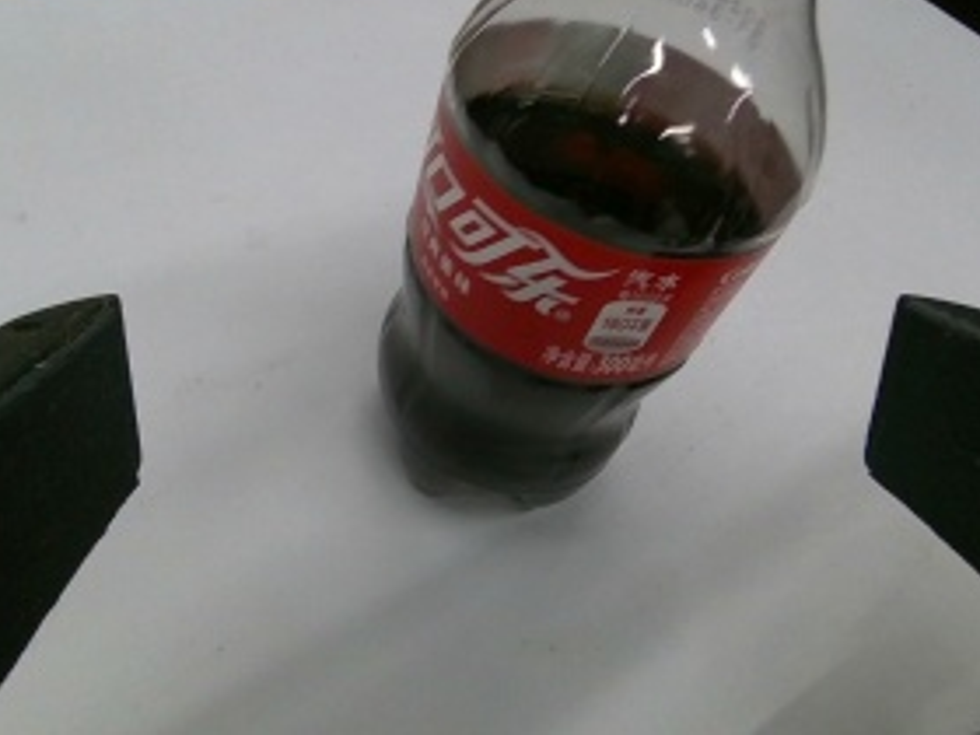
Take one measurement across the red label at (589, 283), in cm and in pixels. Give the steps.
Real span ≈ 5.4 cm
Opposite edges: (415, 203), (701, 335)
Apparent span = √((701 - 415)² + (335 - 203)²) = 315 px
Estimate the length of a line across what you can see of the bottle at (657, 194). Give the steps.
Real span ≈ 5.7 cm
Opposite edges: (431, 139), (785, 226)
Apparent span = √((785 - 431)² + (226 - 139)²) = 365 px
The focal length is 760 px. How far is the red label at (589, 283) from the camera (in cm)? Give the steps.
Depth = focal length × real span / apparent span = 760 × 5.4 / 315 = 13.0 cm
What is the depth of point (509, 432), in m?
0.15
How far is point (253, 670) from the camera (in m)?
0.15
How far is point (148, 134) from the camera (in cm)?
23.6
